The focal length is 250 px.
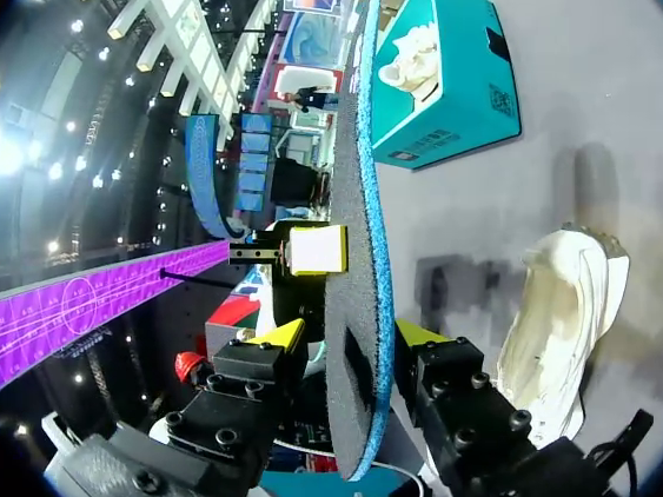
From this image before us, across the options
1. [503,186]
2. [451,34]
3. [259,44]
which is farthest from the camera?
[259,44]

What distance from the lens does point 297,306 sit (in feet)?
0.707

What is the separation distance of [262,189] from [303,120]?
2527 millimetres

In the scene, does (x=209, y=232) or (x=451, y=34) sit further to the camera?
(x=209, y=232)

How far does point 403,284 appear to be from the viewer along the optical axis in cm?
60.8

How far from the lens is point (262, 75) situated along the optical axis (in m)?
6.710

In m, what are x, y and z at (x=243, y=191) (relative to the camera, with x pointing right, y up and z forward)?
(-2.815, 1.766, 7.426)

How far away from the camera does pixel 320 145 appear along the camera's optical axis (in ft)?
24.313

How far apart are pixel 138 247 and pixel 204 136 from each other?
152.24 inches

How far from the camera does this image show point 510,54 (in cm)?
21.9

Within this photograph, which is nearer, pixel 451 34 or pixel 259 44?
pixel 451 34

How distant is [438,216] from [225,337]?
17.531ft

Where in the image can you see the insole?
(362, 256)

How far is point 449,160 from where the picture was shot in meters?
0.431

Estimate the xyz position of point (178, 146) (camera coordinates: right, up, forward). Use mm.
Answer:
(-4792, 3014, 6192)

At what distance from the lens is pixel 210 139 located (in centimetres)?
639.6

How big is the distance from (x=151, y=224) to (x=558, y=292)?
814.6 centimetres

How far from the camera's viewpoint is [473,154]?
35.3 cm
